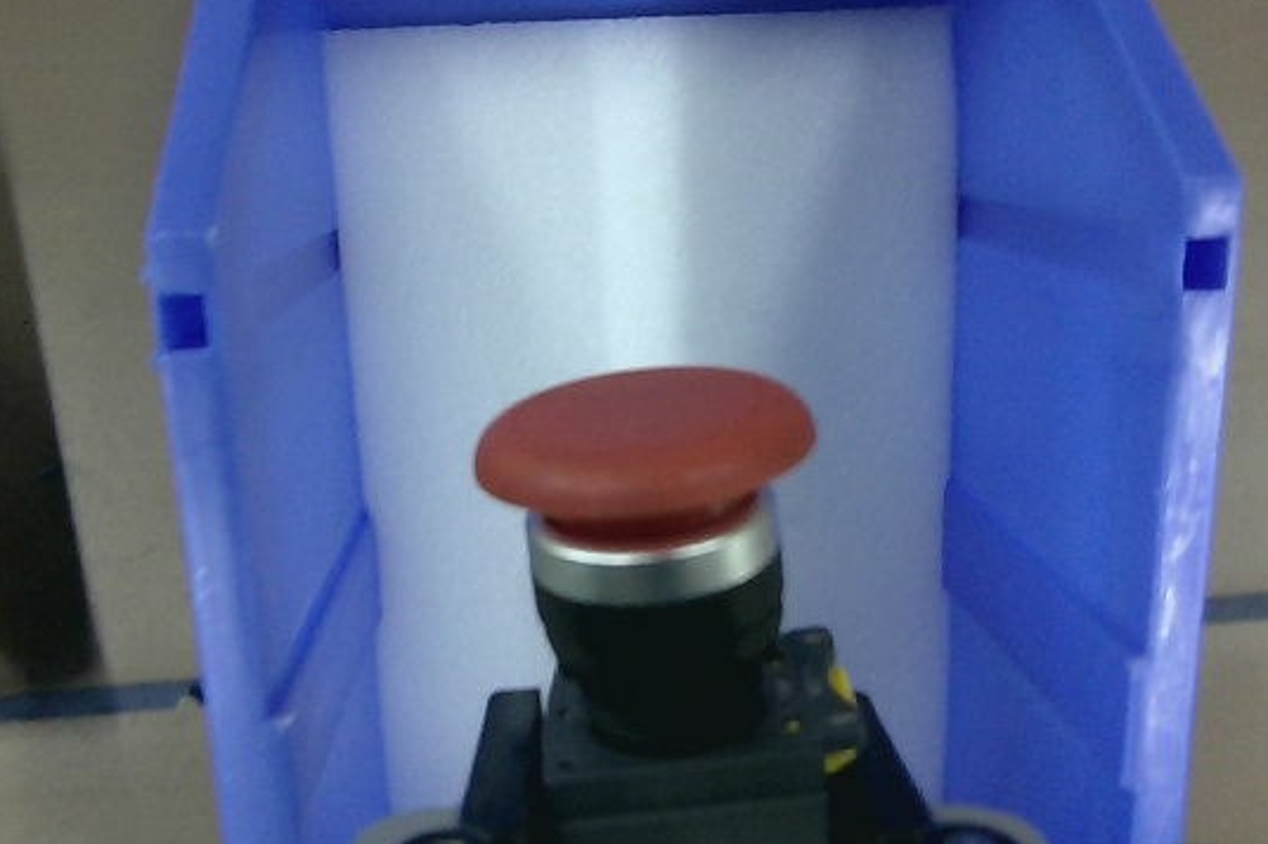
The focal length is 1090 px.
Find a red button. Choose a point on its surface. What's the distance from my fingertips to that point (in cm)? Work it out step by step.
Where the fingertips would meet: pixel (679, 765), depth ≈ 16.0 cm
Red button: pixel (635, 455), depth ≈ 12.7 cm
Ahead = object depth - fingertip depth = 12.7 - 16.0 = -3.3 cm
Right of the fingertips ≈ -0.7 cm
Down from the fingertips ≈ -4.8 cm
Distance = √(ahead² + right² + down²) = √((-3.3)² + (-0.7)² + (-4.8)²) = 5.9 cm
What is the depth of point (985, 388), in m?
0.301
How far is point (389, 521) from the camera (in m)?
0.322
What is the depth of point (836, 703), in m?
0.137
